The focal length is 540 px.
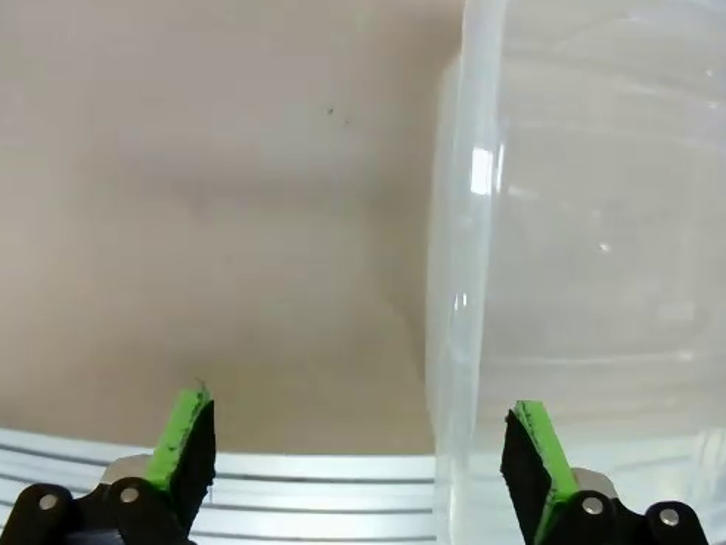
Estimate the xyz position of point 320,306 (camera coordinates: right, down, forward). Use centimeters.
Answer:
(-1.8, 1.5, 22.9)

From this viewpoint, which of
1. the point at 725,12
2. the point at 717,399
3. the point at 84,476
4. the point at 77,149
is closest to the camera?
the point at 77,149

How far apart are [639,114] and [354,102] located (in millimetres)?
144

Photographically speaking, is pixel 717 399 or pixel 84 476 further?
pixel 84 476

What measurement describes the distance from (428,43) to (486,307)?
0.394 ft

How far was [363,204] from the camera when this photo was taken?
22.4 cm

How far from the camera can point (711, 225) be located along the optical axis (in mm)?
254

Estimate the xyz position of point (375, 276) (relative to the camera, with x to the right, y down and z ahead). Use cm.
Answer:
(0.5, 0.2, 23.0)

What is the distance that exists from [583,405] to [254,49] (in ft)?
0.77

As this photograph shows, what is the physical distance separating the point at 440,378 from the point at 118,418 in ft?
0.50

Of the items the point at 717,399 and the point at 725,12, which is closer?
the point at 725,12

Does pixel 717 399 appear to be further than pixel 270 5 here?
Yes

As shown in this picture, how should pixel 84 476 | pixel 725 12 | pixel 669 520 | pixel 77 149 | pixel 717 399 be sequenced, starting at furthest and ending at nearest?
pixel 84 476 → pixel 717 399 → pixel 725 12 → pixel 77 149 → pixel 669 520

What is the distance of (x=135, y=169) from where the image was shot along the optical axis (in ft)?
0.68

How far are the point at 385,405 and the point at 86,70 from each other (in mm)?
201

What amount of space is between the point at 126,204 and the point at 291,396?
0.11m

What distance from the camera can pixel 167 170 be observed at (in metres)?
0.21

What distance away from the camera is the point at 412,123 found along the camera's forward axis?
0.22 meters

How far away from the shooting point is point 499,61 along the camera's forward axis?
0.725ft

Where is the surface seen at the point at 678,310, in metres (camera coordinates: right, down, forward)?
(0.174, 0.021, 0.259)

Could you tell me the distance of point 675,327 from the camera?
26.1 cm

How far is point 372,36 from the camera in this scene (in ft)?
0.69

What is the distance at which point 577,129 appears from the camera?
0.23m
